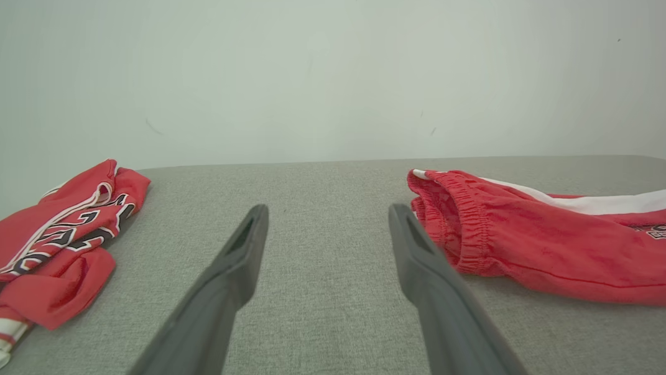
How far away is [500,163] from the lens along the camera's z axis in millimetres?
448

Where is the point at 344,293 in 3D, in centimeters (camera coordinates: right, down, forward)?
(0.8, 7.7, 21.3)

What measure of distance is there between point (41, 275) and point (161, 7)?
0.469 metres

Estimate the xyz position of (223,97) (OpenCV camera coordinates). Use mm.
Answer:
(-203, -166, 555)

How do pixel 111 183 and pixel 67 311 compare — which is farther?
pixel 111 183

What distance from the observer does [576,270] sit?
19.9 centimetres

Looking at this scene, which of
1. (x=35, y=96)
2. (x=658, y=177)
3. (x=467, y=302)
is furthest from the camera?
(x=35, y=96)

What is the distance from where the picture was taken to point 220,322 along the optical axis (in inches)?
2.61

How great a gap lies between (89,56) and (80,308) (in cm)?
51.1

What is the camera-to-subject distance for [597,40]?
583mm

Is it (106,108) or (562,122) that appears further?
(562,122)

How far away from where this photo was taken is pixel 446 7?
0.537 m

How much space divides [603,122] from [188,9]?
865mm

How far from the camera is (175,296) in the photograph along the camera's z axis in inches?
8.17

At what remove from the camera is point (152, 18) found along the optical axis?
49.4 cm

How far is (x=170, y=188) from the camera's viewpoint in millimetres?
361

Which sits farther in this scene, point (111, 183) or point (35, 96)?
point (35, 96)

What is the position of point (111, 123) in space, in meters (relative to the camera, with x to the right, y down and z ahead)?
(-0.419, -0.122, 0.549)

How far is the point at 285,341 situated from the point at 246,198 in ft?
0.613

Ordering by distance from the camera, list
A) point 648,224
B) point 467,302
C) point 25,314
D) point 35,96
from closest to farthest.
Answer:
point 467,302
point 25,314
point 648,224
point 35,96

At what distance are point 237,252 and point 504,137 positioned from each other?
704mm

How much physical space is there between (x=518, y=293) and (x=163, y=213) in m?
0.332

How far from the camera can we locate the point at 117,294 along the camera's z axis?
209mm
